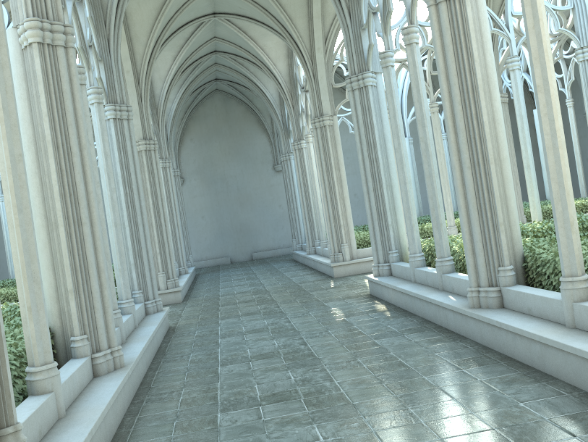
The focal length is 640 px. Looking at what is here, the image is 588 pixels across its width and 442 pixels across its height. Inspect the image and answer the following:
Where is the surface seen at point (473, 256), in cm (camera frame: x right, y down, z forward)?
(203, 40, 729)

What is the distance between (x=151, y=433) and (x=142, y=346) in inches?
98.1

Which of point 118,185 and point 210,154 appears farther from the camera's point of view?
point 210,154

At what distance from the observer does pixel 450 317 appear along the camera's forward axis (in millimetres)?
7926

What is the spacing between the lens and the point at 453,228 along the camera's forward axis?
16760 mm

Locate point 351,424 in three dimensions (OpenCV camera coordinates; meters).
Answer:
(0.45, 1.60, 5.07)

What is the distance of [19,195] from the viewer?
16.8ft

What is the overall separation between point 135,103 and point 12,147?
10918 mm

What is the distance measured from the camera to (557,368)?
17.9ft

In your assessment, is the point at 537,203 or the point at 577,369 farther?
the point at 537,203

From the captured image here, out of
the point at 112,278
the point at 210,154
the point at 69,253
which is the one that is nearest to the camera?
the point at 69,253

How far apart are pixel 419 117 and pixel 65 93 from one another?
4.73 m

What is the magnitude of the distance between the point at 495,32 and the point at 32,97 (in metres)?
8.86

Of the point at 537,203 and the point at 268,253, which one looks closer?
the point at 537,203

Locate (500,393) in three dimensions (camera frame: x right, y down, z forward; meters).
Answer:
(1.70, 1.41, 5.31)

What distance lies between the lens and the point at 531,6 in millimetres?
5638

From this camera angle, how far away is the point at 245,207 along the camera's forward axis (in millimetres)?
28849

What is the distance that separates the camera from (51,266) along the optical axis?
6.68m

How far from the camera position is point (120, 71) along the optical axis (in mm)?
11396

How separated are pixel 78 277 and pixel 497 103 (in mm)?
4944

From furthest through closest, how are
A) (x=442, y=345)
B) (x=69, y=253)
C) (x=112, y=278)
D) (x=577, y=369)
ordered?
(x=112, y=278) → (x=442, y=345) → (x=69, y=253) → (x=577, y=369)

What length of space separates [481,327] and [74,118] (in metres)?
4.92

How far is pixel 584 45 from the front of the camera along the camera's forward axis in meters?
12.3
